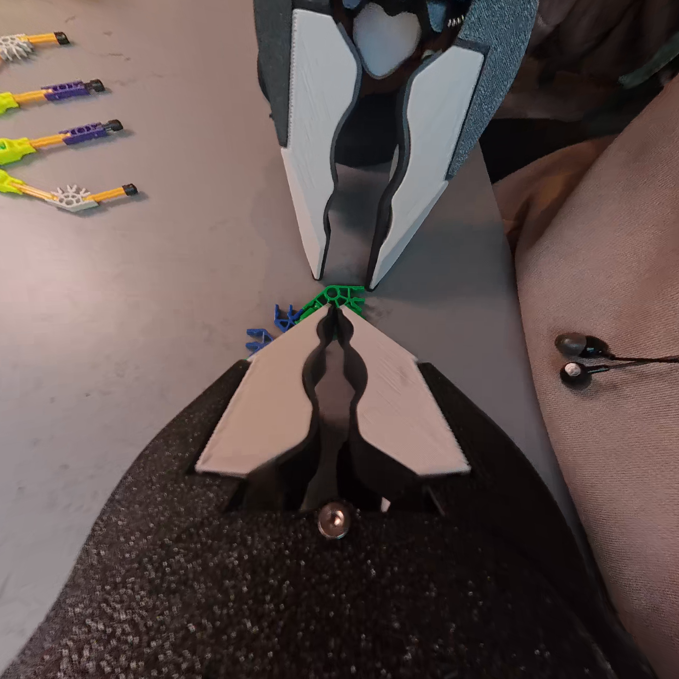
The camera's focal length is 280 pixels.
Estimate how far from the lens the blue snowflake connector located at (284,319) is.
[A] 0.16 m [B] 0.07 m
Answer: A
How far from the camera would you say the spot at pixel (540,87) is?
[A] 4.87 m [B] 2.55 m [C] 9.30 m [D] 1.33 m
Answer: D
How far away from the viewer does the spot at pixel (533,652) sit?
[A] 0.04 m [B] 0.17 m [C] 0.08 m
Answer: A
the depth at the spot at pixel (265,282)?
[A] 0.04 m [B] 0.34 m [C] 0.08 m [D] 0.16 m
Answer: D
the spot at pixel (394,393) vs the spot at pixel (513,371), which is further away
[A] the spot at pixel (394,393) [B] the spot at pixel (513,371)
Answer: B
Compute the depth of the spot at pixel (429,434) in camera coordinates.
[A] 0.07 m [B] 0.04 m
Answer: A
